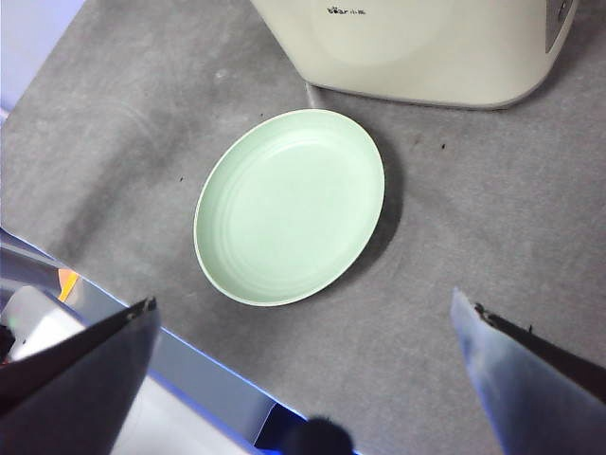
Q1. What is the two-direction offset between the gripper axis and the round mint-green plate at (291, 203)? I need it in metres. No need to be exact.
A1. left by 0.02 meters, down by 0.06 meters

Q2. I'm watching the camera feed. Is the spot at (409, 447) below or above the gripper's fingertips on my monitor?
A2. below

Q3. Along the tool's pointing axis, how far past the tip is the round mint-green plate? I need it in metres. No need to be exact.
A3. ~0.28 meters

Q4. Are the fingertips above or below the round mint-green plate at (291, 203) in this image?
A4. below

